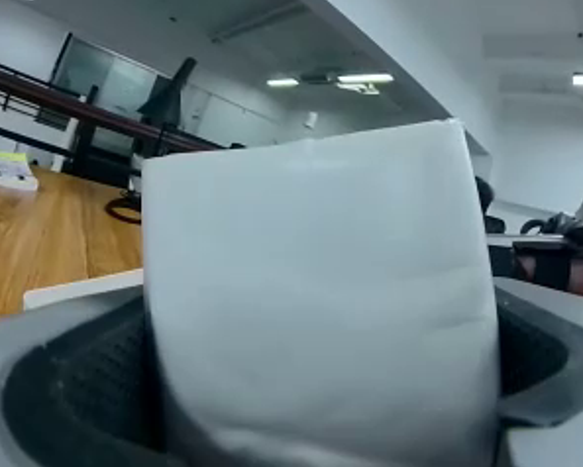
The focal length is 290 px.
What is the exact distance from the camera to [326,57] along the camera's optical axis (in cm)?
511.1

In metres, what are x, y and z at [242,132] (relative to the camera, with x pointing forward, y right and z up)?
(7.311, -1.308, 2.544)

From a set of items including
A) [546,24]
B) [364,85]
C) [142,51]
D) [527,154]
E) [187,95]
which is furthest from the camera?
[187,95]

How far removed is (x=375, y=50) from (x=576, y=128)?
367.2 centimetres

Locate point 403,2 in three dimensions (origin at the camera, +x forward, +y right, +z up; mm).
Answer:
(1879, 946, 1910)

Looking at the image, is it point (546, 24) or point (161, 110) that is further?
point (546, 24)

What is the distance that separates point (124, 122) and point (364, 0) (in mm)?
1802

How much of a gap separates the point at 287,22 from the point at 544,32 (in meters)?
4.052

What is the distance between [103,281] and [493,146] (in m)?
5.079

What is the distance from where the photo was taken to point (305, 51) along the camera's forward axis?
17.005ft

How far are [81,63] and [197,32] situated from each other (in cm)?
278.1

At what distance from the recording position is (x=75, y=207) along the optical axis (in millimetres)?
715

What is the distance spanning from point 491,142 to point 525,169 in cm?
67.9

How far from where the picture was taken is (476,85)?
3075 mm

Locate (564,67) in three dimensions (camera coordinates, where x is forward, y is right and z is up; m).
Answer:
(2.410, 3.442, 1.830)

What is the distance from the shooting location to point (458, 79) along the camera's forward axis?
274.8cm

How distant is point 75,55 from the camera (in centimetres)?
509.1

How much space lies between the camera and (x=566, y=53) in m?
2.169

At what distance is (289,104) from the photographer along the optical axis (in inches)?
282.64

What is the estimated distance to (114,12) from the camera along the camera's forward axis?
450.0 cm

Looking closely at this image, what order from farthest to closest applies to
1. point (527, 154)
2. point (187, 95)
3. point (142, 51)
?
point (187, 95)
point (142, 51)
point (527, 154)

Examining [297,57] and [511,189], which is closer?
[511,189]

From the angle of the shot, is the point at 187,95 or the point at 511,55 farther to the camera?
the point at 187,95
